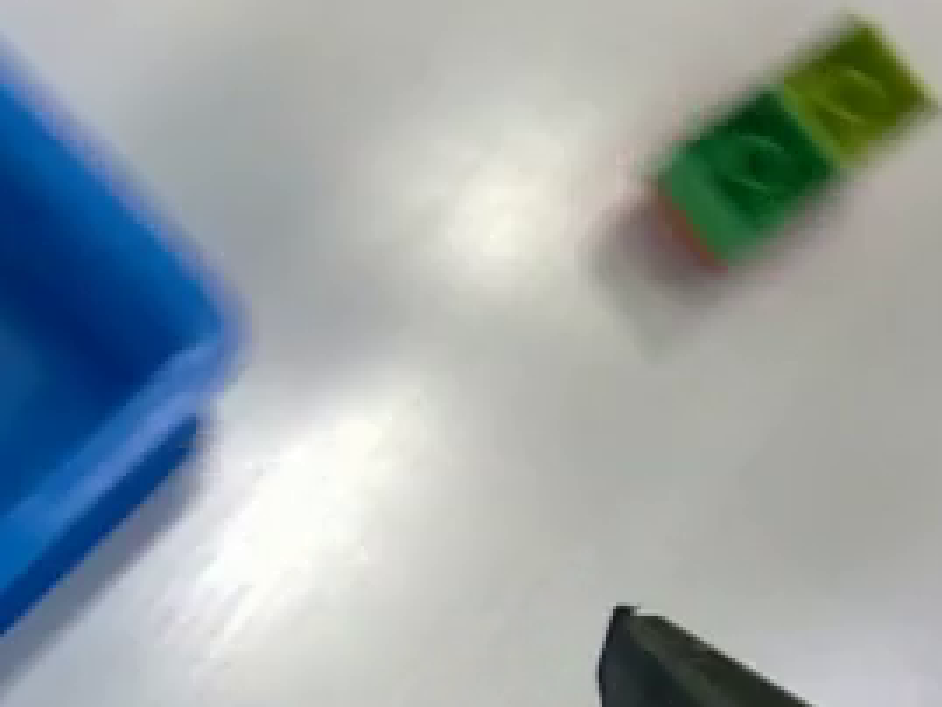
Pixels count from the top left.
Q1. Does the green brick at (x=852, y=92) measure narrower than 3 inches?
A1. Yes

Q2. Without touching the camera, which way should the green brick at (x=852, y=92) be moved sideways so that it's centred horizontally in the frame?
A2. Left

